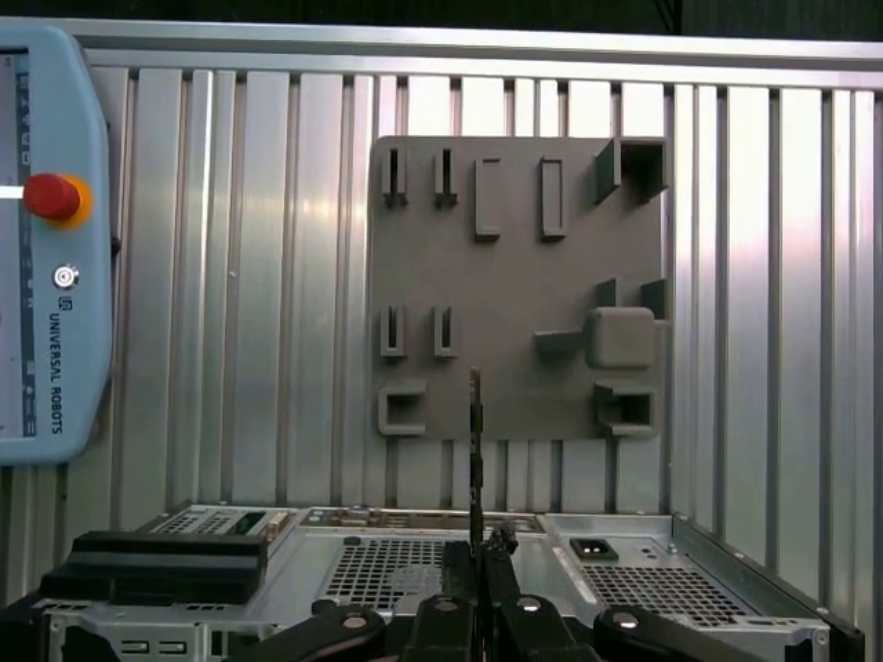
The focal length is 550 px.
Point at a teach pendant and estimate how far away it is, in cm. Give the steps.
Pixel: (42, 248)
Edges: (56, 29), (56, 462)
Span in the image = 462 - 29 = 433 px
Real span: about 28.9 cm
Distance from the camera = focal length * real span / span in the image = 550 * 28.9 / 433 = 36.7 cm
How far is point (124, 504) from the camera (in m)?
0.390
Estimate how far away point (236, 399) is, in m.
0.392
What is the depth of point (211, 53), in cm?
39.9
